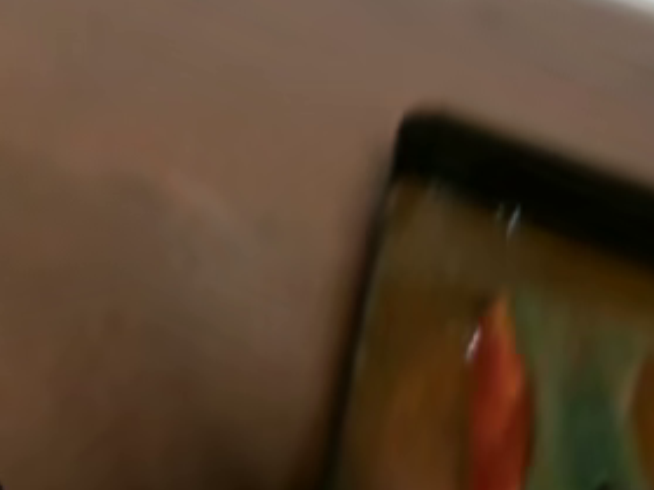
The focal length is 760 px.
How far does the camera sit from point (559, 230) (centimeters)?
Point (559, 230) sits about 33.9 centimeters away.
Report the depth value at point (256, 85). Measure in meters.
Somewhere near 0.358 meters.
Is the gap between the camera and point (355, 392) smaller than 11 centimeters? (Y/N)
N
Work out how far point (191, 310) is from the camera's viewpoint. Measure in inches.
10.3 inches.
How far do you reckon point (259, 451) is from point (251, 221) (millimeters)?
I get 98 millimeters.
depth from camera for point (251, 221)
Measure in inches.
It's 11.8 inches away.
